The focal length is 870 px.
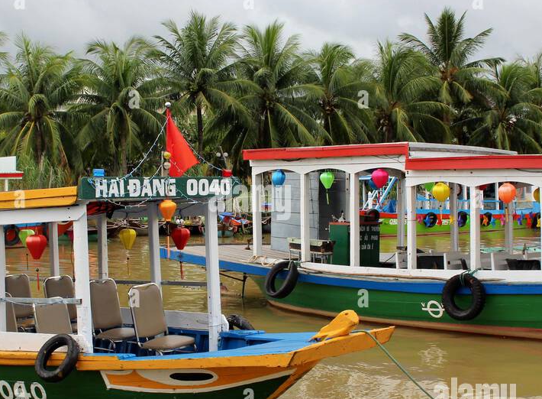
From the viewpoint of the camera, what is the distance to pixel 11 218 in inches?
321

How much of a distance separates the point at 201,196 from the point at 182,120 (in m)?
23.8

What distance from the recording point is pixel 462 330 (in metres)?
13.5

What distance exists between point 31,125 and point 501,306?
22162mm

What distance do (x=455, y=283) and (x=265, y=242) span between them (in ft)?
60.7

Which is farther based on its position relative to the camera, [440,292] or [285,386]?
[440,292]

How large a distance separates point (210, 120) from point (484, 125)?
11.0 m

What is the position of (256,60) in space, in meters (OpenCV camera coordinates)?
(-0.53, -4.93, 31.12)

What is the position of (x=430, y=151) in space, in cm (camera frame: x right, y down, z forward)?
(277, -82, 1525)

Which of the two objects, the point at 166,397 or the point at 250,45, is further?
the point at 250,45

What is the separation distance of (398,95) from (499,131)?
4.44 metres

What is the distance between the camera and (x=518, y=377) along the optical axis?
1104 centimetres

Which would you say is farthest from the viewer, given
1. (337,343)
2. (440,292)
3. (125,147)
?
(125,147)

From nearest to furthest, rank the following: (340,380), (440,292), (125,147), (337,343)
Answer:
(337,343) < (340,380) < (440,292) < (125,147)

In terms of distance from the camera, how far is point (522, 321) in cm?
1299

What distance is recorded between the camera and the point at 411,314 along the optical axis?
45.6ft

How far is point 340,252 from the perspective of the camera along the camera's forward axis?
1547 cm

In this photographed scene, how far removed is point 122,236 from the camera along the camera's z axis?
977cm

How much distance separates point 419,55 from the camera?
106 feet

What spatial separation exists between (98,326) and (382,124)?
25.1 m

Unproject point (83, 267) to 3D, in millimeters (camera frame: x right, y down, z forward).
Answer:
(-1689, 615, 7802)

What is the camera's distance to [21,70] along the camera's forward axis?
106ft

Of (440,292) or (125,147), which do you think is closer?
(440,292)
